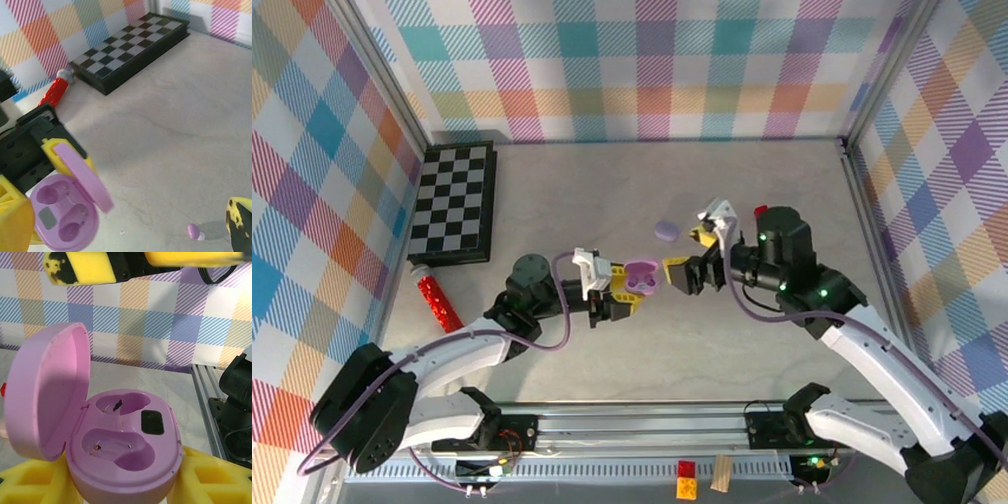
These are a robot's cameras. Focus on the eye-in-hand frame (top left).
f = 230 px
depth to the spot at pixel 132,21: 83.4 cm
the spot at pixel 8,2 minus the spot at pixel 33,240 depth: 43.0 cm
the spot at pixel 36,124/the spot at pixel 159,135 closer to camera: The spot at pixel 36,124
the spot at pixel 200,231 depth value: 33.5 cm
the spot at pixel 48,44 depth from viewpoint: 70.2 cm
